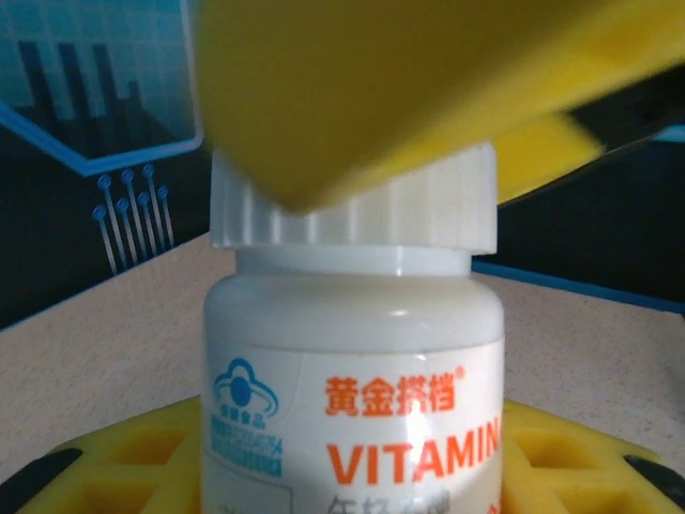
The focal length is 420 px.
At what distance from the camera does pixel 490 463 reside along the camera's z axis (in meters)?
0.055

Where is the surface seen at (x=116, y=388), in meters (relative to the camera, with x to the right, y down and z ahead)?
(-0.212, 0.124, 0.387)

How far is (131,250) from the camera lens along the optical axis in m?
0.629

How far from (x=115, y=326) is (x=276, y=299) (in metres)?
0.503

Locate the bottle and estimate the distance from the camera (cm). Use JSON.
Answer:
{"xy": [353, 353], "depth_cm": 4.7}

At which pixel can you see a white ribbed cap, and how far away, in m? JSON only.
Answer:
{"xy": [428, 210], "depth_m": 0.052}

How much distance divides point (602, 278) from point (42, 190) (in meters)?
0.749

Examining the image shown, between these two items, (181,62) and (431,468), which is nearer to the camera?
(431,468)

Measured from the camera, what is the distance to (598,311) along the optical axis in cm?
51.5

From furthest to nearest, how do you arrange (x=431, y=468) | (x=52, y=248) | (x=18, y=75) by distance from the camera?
1. (x=52, y=248)
2. (x=18, y=75)
3. (x=431, y=468)

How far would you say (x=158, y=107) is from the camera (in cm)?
62.4

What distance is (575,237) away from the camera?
58.3cm

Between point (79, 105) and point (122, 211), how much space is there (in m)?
0.150

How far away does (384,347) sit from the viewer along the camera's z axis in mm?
48

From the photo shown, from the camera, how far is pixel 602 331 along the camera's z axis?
475 mm

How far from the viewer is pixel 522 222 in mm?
609

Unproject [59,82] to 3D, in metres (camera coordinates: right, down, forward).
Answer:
(-0.341, -0.209, 0.497)

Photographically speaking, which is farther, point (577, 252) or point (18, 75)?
point (577, 252)
